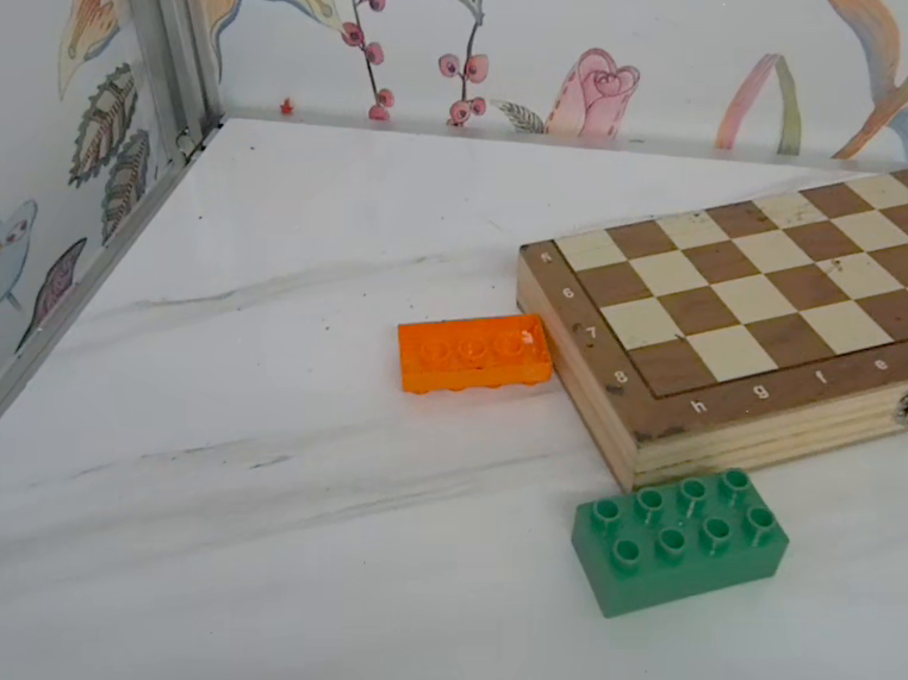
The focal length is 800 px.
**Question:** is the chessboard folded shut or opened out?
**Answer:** It's folded shut, with the checkered side facing up.

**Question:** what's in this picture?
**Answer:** A wooden chessboard case sits on a white marbled surface with an orange and a green toy brick beside it, in front of panels decorated with plant drawings.

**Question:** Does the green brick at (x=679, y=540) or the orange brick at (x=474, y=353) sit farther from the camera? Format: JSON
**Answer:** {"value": "orange brick"}

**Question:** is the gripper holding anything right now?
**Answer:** No gripper is visible in the frame, and nothing in view is being held.

